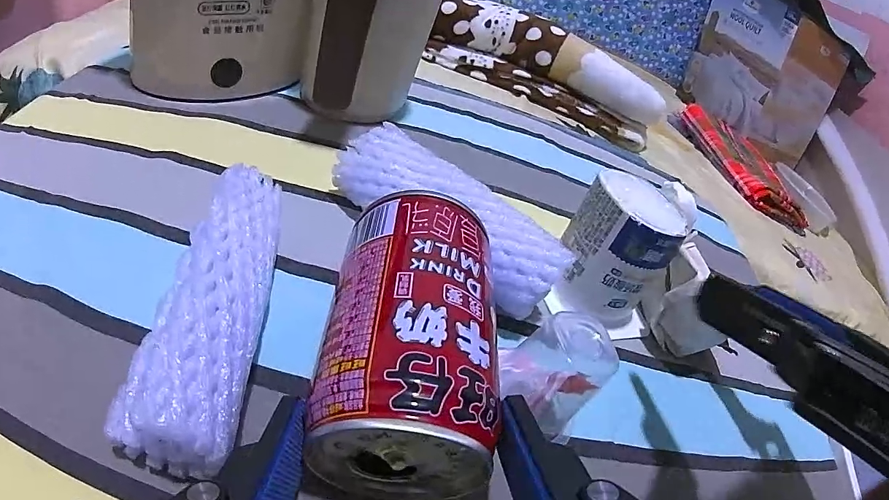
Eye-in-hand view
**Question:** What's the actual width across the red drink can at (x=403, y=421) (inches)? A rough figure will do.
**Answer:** 2

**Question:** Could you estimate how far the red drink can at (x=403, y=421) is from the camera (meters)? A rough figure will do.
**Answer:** 0.09

